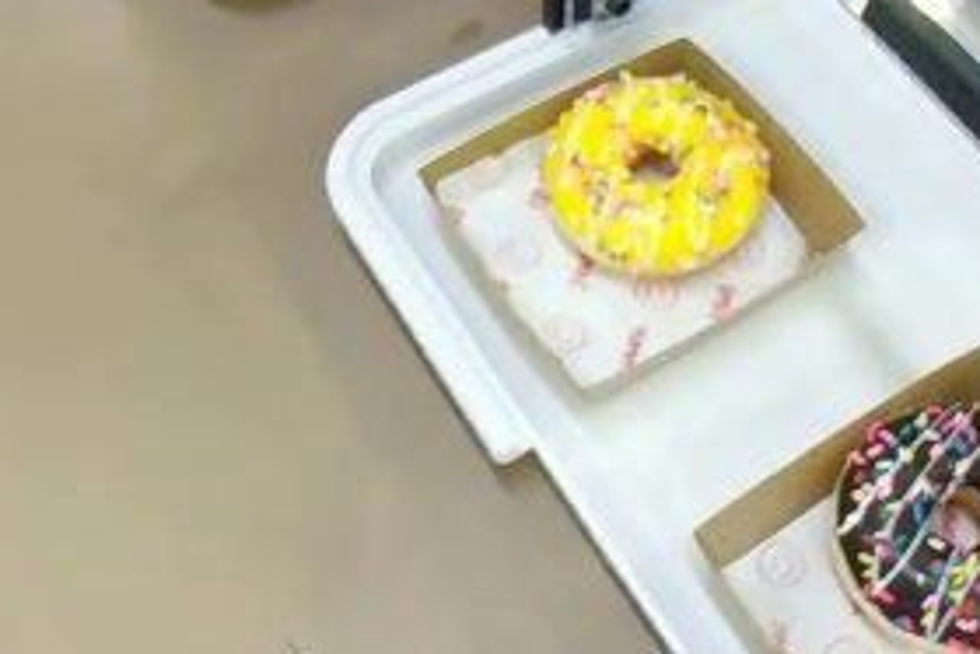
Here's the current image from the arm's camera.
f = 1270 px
**Question:** Is the chocolate donut located at 960,501 to the left or right of the yellow donut located at 656,169 in the image?
(a) right
(b) left
**Answer:** a

**Question:** The gripper's maximum opening is 41 millimeters. Is the yellow donut located at 656,169 too wide to go between the fingers?
(a) No
(b) Yes
**Answer:** b

**Question:** In the image, is the yellow donut located at 656,169 down or up with respect to the chocolate donut located at 960,501?
(a) down
(b) up
**Answer:** b

